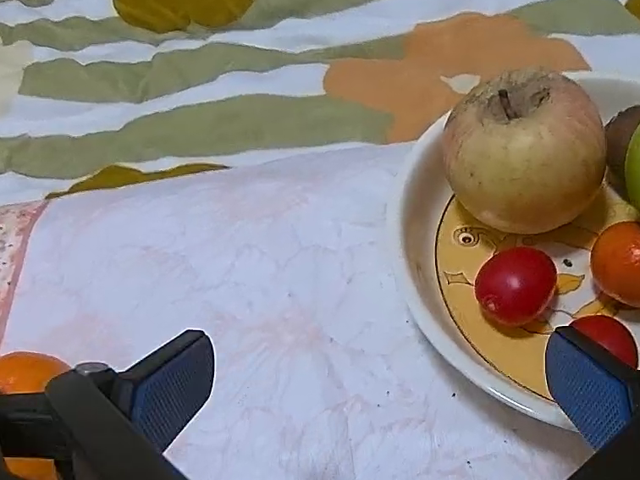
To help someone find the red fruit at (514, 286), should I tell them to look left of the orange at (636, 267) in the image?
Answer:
Yes
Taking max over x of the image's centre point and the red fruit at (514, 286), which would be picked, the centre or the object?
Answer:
The object
